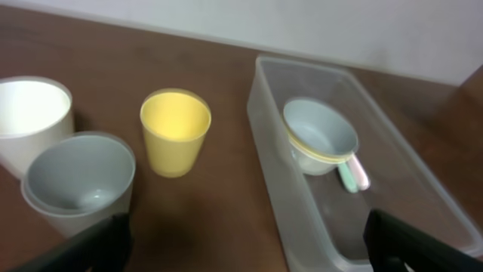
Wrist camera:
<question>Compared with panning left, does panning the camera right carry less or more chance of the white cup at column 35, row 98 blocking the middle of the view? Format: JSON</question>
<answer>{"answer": "less"}</answer>
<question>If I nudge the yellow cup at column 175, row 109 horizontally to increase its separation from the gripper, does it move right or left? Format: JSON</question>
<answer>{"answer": "left"}</answer>
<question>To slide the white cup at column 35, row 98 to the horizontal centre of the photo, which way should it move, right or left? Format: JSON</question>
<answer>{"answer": "right"}</answer>
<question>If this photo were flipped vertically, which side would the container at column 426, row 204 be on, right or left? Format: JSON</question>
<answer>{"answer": "right"}</answer>
